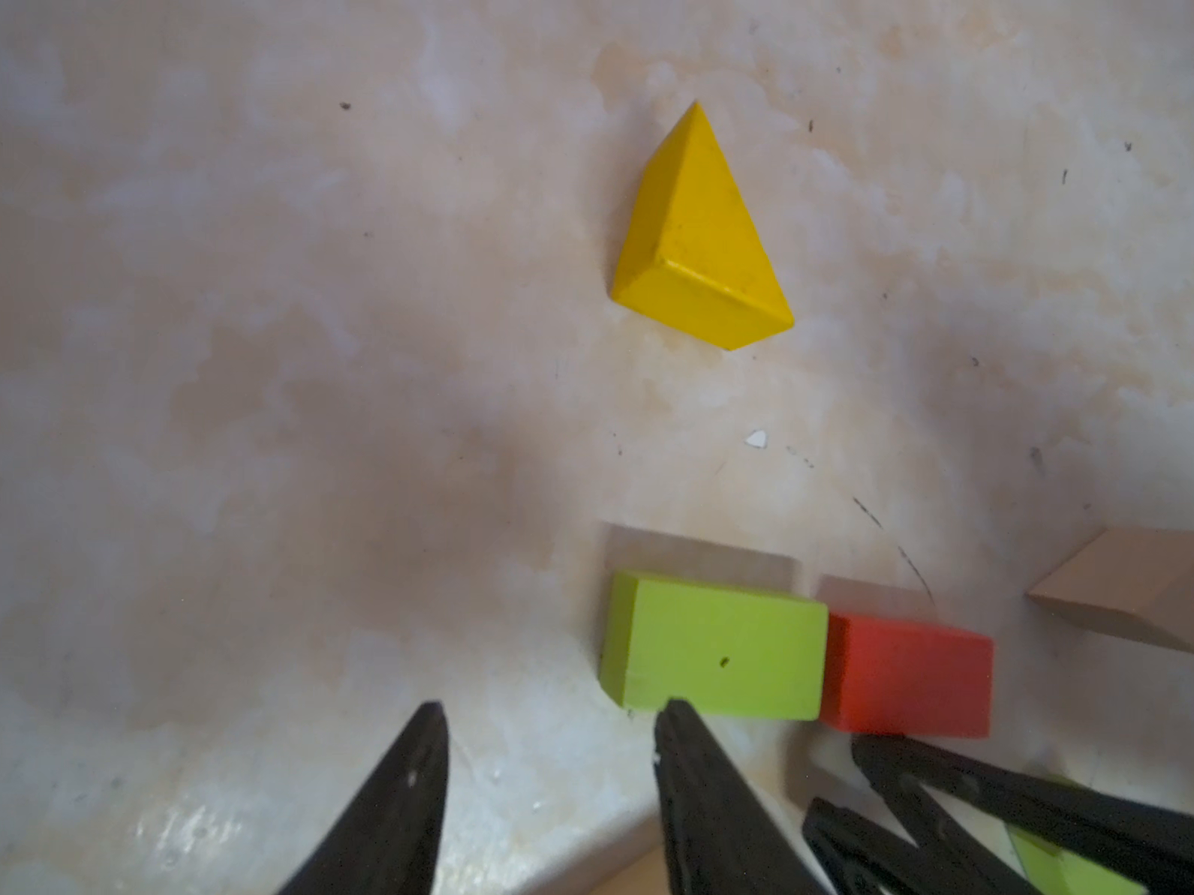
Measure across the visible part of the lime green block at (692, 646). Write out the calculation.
Actual size ≈ 6.2 cm
Endpoints: (606, 637), (823, 662)
Size in the image = sqrt((823 - 606)^2 + (662 - 637)^2) = 218 px
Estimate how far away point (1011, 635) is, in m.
0.18
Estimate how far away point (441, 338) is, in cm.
13.0
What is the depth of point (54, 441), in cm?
10.5
